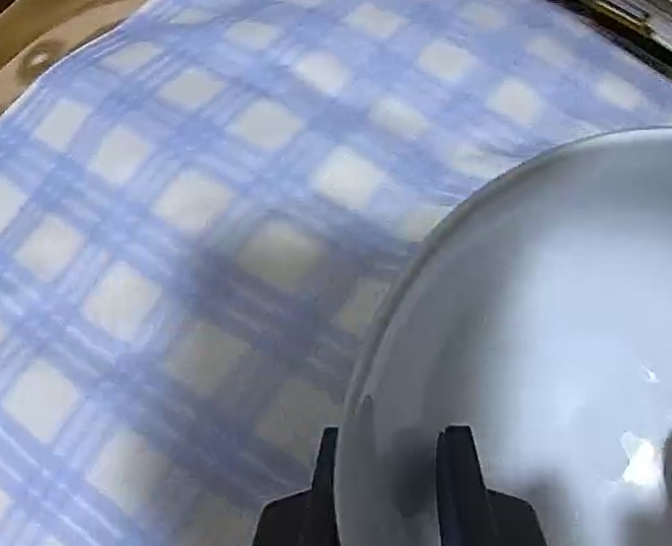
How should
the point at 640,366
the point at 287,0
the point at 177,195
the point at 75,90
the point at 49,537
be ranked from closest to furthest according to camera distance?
the point at 640,366 < the point at 49,537 < the point at 177,195 < the point at 75,90 < the point at 287,0

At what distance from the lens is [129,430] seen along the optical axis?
0.244m

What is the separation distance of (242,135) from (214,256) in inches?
2.79

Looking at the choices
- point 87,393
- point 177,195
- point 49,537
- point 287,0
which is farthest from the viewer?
point 287,0

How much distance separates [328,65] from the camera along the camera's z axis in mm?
342

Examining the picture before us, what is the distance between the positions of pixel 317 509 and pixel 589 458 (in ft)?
0.247

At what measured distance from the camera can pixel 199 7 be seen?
0.367 meters

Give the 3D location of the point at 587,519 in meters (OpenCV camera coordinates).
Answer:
(0.059, 0.059, 0.132)

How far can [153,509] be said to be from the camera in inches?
9.09

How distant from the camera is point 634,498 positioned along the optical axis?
0.132m

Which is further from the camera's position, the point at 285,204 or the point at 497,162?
the point at 497,162

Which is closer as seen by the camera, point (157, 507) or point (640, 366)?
point (640, 366)

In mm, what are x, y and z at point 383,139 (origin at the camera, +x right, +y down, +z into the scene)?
(24, -71, 325)

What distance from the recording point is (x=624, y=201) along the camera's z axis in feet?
0.366

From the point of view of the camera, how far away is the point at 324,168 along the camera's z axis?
0.309 metres

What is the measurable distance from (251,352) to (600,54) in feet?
1.002

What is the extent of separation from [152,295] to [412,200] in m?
0.133

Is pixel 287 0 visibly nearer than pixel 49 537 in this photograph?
No

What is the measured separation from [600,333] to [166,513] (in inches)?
7.15

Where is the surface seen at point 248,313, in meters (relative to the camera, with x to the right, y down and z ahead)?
(-0.038, 0.017, 0.268)

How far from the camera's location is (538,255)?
0.120 metres

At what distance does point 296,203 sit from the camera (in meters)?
0.297

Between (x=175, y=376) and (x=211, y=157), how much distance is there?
0.365 ft
